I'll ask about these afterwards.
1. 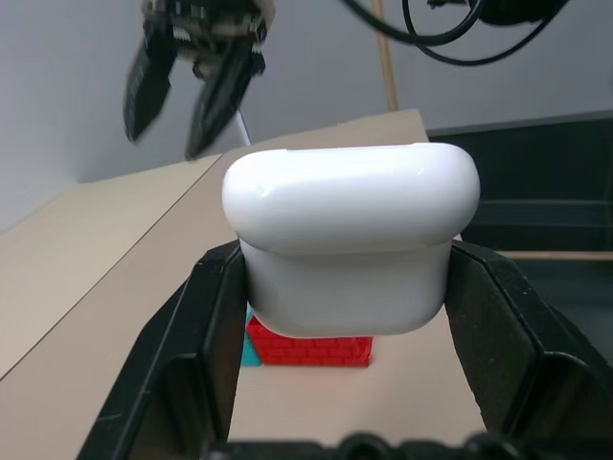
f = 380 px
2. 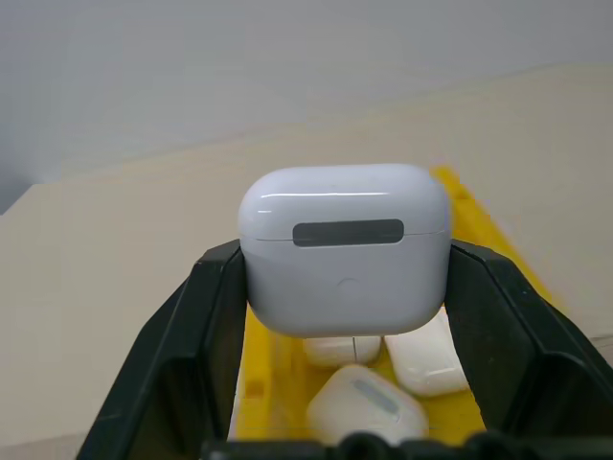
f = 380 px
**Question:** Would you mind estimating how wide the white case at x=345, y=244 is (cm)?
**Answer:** 4.6

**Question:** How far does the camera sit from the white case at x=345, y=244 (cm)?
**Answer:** 8.2

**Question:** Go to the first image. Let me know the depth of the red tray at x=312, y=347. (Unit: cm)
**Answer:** 22.5

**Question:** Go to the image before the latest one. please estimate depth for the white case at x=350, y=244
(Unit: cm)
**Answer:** 7.5

